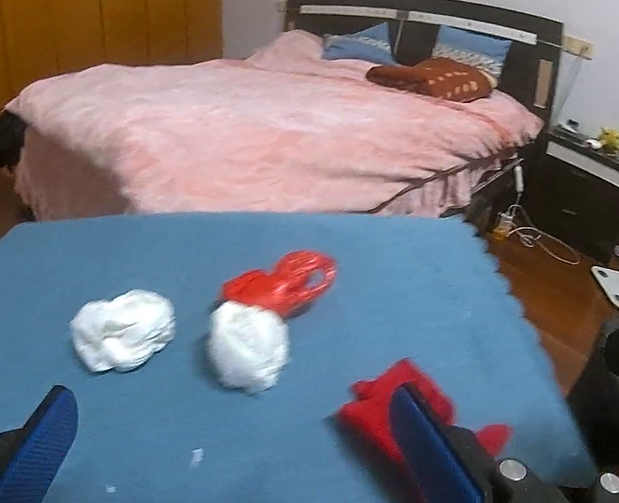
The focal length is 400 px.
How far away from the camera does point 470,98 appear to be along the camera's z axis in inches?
60.92

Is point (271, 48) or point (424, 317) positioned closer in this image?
point (424, 317)

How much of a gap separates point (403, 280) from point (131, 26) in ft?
10.362

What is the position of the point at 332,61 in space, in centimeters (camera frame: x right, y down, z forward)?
(16.0, -104.3, 204.9)

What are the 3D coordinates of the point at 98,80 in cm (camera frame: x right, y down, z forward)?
(-81.2, -70.7, 134.6)

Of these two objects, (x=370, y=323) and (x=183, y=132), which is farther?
(x=183, y=132)

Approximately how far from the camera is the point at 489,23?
5.861 ft

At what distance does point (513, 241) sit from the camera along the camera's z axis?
160.4cm

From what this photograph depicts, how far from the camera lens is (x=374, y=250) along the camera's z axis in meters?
0.434

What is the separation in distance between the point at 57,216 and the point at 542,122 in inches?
85.72

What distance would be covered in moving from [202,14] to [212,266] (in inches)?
134.68

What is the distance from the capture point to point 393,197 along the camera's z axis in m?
0.838

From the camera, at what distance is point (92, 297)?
12.61 inches

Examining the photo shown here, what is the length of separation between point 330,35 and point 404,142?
1.841m

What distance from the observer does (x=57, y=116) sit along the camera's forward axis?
0.827m

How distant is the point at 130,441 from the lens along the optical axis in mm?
207

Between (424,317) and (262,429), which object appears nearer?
(262,429)

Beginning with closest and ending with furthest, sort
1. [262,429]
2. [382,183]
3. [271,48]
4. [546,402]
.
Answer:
[262,429] < [546,402] < [382,183] < [271,48]

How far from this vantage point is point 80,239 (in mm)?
405

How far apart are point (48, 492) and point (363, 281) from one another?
0.313 metres

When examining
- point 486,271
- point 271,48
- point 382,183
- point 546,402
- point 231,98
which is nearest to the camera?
point 546,402

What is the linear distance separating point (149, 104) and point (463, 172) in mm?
885

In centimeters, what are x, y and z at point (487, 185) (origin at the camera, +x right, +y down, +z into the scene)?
(63.8, -23.5, 131.7)
